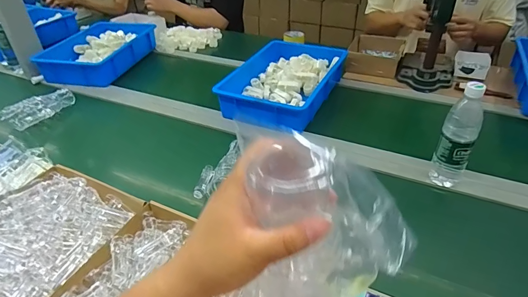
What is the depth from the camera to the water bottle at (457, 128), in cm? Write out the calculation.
Edges: (479, 81), (441, 186)
Physical size across the line of sight ≈ 22.2 cm
Size in pixels = √((479 - 441)² + (186 - 81)²) = 112 px
Focal length ≈ 350 px
Distance = focal length × physical size / size in pixels = 350 × 22.2 / 112 = 69.4 cm
